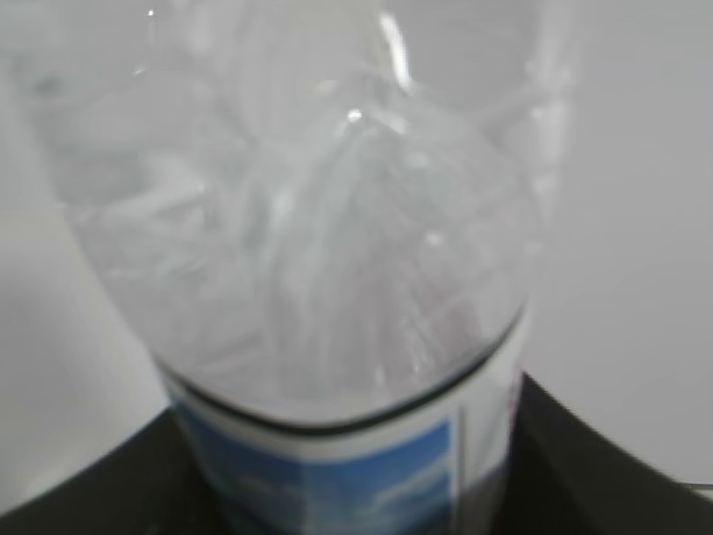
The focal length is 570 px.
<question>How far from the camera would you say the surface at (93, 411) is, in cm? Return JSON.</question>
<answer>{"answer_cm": 26.1}</answer>
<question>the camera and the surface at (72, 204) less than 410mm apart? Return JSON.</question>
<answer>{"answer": true}</answer>
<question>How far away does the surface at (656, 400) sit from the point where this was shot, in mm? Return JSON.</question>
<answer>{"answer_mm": 302}</answer>
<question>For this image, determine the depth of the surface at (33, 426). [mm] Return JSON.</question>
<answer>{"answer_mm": 225}</answer>
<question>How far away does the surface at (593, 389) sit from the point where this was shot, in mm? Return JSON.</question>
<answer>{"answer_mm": 309}</answer>
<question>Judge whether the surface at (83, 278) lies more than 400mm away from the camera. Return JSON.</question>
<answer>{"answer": false}</answer>
